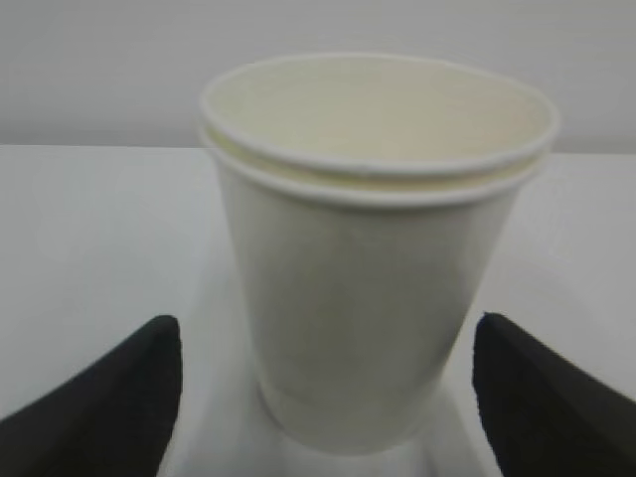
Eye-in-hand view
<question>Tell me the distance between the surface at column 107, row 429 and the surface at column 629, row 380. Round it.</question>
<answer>14 centimeters</answer>
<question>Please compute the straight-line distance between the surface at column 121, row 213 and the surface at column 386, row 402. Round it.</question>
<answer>16 centimeters</answer>
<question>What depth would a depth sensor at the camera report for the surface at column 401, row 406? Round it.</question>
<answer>12 centimeters</answer>
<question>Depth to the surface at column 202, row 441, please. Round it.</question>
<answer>13 centimeters</answer>
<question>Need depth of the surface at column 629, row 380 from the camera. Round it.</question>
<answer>15 centimeters</answer>
